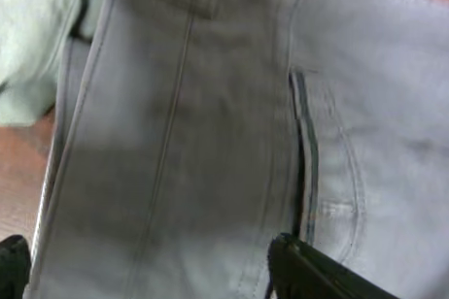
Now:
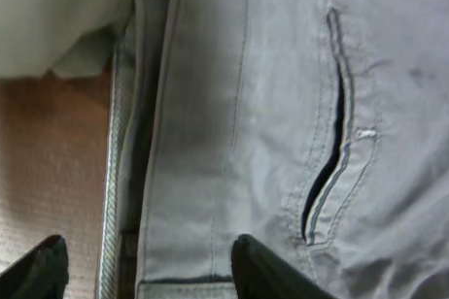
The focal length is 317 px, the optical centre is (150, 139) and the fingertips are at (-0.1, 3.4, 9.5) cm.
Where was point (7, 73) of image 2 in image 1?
out of view
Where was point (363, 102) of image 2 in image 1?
[333, 172]
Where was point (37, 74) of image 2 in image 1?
out of view
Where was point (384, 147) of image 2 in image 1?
[369, 229]
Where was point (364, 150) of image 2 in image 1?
[339, 229]
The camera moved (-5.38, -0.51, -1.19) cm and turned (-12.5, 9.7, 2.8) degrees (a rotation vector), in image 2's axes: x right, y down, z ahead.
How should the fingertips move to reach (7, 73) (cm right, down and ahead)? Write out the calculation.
Match in image 1: out of view, so can't triangulate
Estimated depth ≈ 12.1 cm
Right of the camera = (x − centre x) × depth ÷ focal length = (7 − 150) × 12.1 ÷ 317 = -5.5 cm
Down from the camera = (y − centre y) × depth ÷ focal length = (73 − 139) × 12.1 ÷ 317 = -2.5 cm
From the fingertips = (right, down, depth) − fingertips = (-5.5, -2.5, 12.1) − (-0.1, 3.4, 9.5) = (-5.4, -5.9, 2.6) cm
Between the fingers? no
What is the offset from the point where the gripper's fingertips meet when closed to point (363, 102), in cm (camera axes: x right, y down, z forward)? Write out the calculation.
Match in image 1: (333, 172)
Lens distortion: small
Without the rotation = (333, 172) rotated by (12.5, -9.7, -2.8) degrees = (267, 95)
Parallax in x = 267 − 363 = -96 px
Pixels from centre = 267 − 150 = 117 px
Depth = (focal length × move right − pixels from centre × move ahead) ÷ parallax = (317 × (-5.38) − 117 × (-1.19)) ÷ (-96) = (-1705.46 − (-139.23)) ÷ (-96) = -1566.23 ÷ (-96) = 16.3 cm
Right of the camera ≈ 11.1 cm
Down from the camera ≈ -2.0 cm
From the fingertips = (right, down, depth) − fingertips = (11.1, -2.0, 16.3) − (-0.1, 3.4, 9.5) = (11.2, -5.4, 6.8) cm
Between the fingers? no
